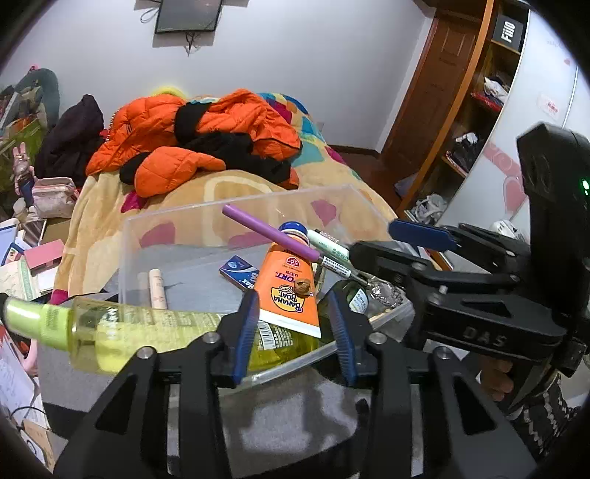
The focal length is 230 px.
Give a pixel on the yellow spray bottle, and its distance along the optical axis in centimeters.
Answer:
(148, 328), 9.0 centimeters

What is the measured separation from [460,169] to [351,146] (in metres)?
1.337

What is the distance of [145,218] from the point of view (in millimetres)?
169

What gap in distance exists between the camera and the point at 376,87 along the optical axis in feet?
5.713

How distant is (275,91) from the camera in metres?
1.488

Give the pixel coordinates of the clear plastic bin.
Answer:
[184, 225]

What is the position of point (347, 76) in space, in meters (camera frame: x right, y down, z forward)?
(0.459, -1.410, 1.578)

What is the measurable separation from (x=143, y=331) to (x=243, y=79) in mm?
1734

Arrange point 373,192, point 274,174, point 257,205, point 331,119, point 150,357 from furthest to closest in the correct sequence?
1. point 331,119
2. point 373,192
3. point 274,174
4. point 257,205
5. point 150,357

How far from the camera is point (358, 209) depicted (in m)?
0.262

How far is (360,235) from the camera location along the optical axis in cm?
27.0

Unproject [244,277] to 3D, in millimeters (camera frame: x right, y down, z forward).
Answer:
(-52, 40, 223)

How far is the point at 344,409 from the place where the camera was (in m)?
0.156

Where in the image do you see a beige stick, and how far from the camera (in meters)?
(158,287), 0.187 meters

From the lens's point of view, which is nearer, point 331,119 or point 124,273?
point 124,273

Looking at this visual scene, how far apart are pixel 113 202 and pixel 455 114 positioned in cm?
161.9

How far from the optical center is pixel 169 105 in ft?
1.610

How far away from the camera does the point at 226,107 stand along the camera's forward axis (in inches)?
24.36

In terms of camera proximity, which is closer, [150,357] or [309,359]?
[150,357]

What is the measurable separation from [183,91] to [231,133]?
3.935 feet
